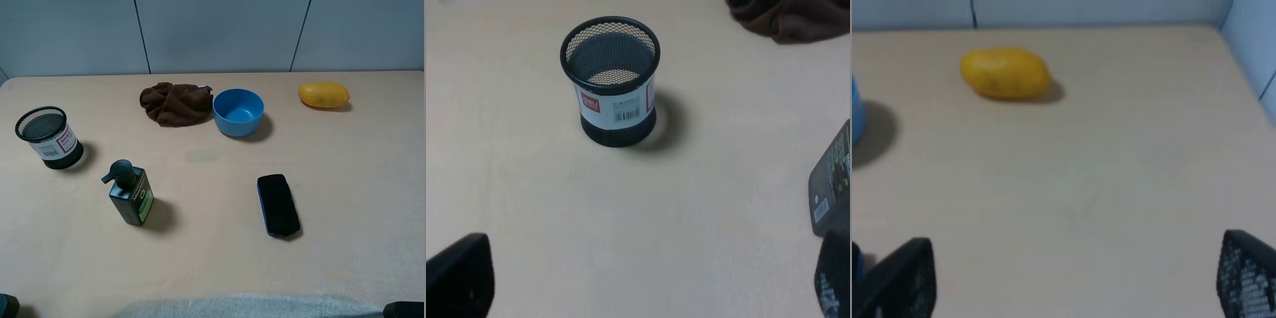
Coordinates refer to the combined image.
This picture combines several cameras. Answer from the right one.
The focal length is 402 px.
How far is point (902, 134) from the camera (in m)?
0.501
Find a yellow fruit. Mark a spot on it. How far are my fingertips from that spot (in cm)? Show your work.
Where the fingertips would meet: pixel (1073, 260), depth ≈ 12.0 cm
Yellow fruit: pixel (1005, 73), depth ≈ 50.8 cm
Forward = object depth − fingertip depth = 50.8 − 12.0 = 38.8 cm
Right of the fingertips ≈ -7.7 cm
Down from the fingertips ≈ -13.8 cm
Total distance = √(forward² + right² + down²) = √(38.8² + (-7.7)² + (-13.8)²) = 41.9 cm
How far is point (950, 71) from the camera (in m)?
0.577
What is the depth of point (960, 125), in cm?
51.5
